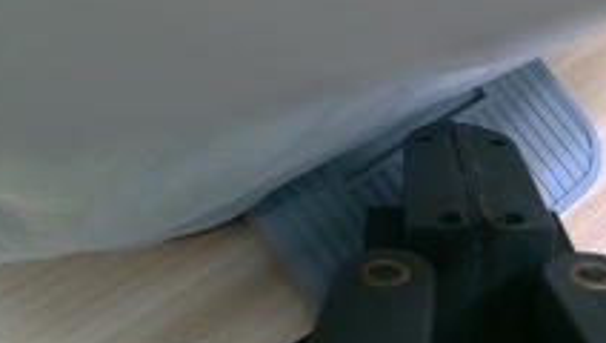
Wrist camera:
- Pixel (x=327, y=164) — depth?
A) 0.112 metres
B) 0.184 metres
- A
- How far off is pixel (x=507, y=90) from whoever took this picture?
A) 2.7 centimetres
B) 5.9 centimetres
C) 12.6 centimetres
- C
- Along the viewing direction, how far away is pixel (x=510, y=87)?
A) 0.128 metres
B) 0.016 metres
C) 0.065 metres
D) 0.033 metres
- A
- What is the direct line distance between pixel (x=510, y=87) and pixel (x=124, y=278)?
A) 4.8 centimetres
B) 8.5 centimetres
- B
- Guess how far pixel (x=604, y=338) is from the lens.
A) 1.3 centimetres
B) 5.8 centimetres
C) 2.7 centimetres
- B
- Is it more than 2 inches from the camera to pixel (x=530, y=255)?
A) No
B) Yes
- B
